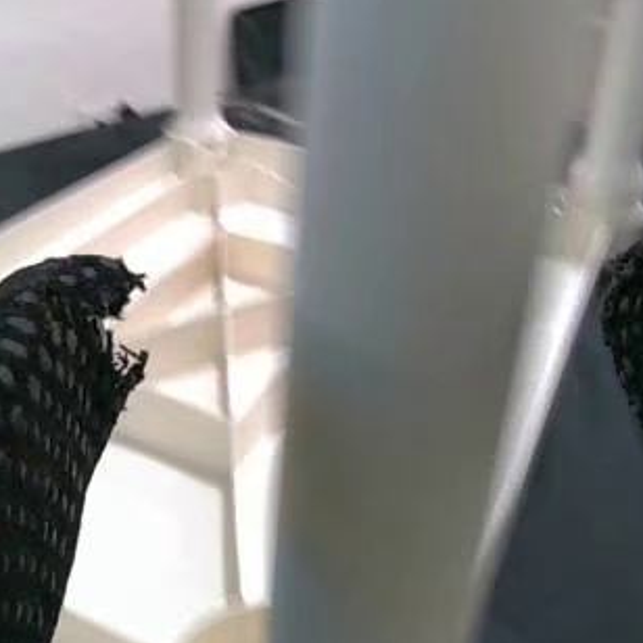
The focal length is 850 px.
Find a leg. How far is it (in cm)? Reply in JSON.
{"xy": [431, 270], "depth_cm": 9.4}
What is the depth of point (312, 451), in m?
0.11
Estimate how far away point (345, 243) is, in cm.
9.6
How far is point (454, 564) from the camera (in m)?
0.11
